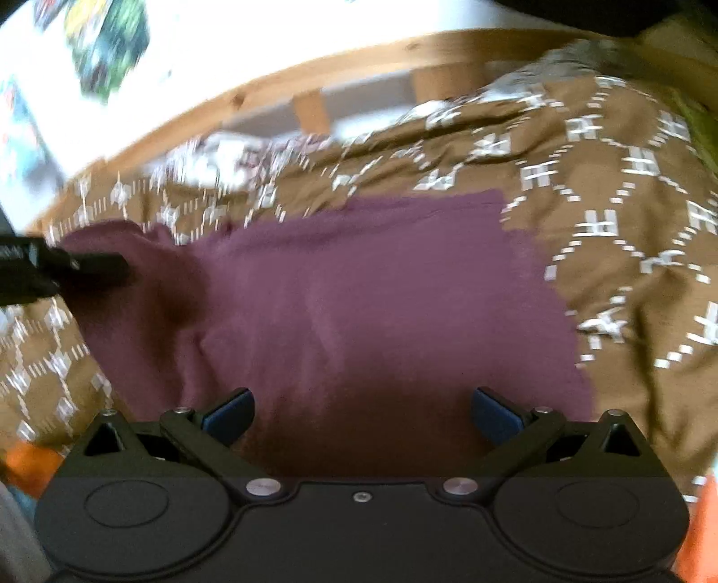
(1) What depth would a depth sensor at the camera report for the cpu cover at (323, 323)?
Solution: The camera can't see the cpu cover from here.
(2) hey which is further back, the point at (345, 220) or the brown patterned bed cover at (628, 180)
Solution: The point at (345, 220)
